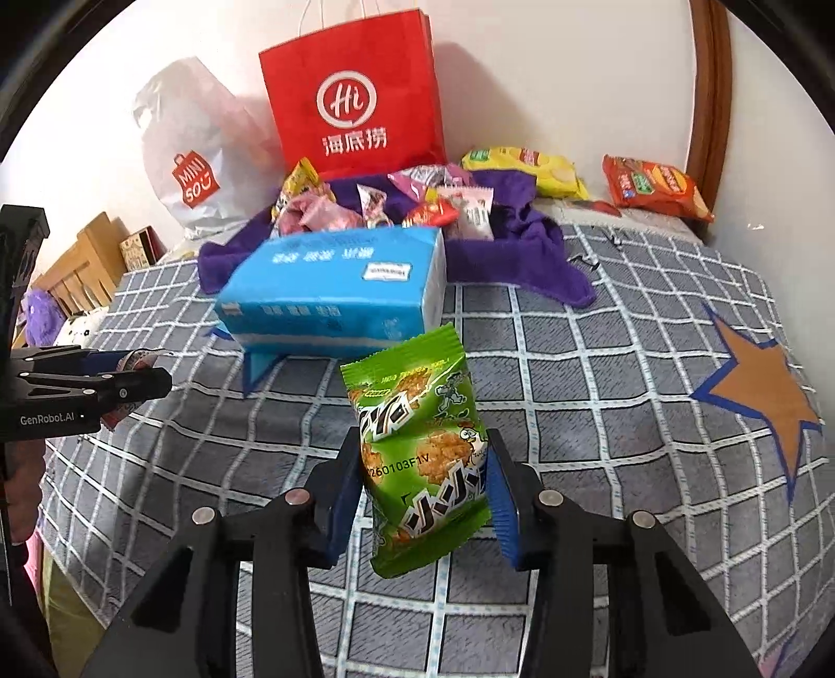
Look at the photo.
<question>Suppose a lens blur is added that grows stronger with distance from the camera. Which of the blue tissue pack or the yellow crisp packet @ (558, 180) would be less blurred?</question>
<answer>the blue tissue pack</answer>
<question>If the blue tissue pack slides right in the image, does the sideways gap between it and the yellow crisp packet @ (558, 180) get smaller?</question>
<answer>yes</answer>
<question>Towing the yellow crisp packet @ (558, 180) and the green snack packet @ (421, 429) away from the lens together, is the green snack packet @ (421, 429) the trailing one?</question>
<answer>yes</answer>
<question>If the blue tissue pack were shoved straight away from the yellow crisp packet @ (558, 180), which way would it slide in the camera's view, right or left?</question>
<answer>left</answer>
